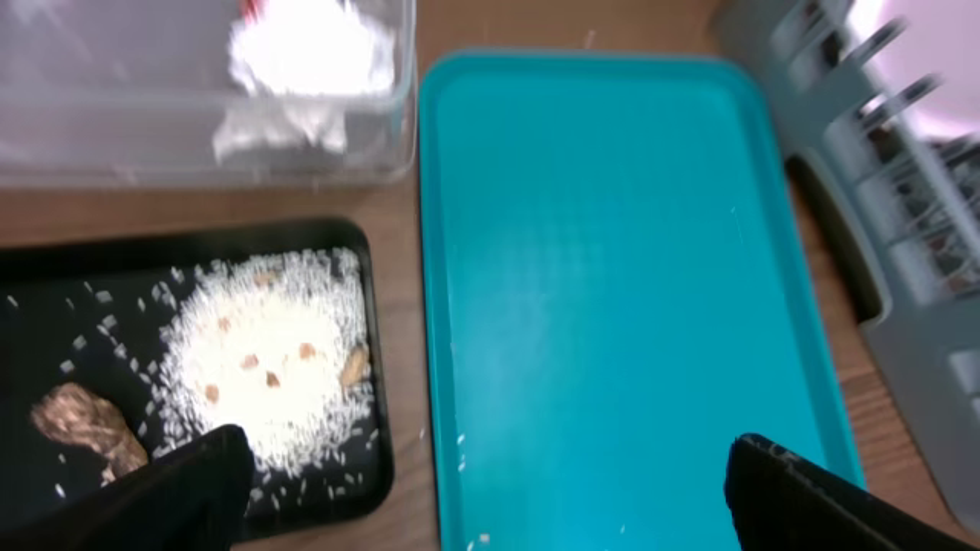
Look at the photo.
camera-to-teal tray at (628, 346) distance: 36.9 cm
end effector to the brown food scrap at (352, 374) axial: 19.7 cm
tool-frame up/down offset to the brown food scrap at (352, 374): down 13.1 cm
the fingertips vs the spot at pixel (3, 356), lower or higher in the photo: lower
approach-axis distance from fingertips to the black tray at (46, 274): 21.2 cm
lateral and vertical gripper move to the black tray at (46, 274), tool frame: left 28.4 cm, down 6.5 cm
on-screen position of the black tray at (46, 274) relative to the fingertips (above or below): above
